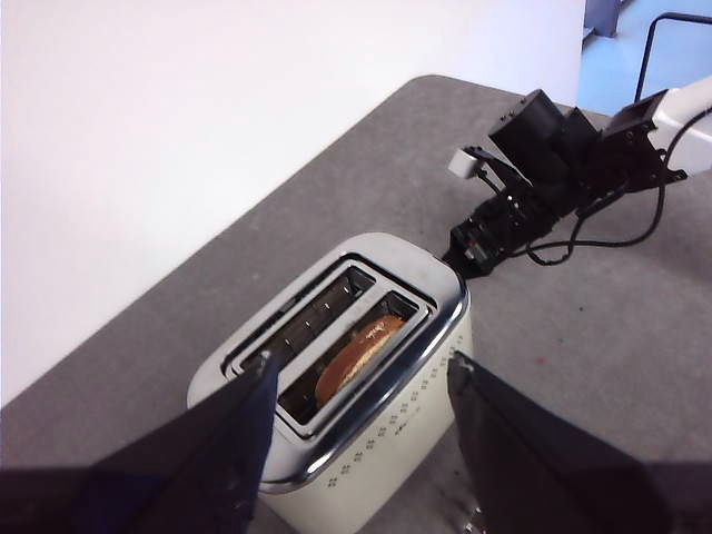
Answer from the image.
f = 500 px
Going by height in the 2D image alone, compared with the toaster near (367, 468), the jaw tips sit higher.
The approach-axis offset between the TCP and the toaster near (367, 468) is 9.0 inches.
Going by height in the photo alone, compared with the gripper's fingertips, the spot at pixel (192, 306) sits higher.
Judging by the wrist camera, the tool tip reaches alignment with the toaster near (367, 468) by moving down.
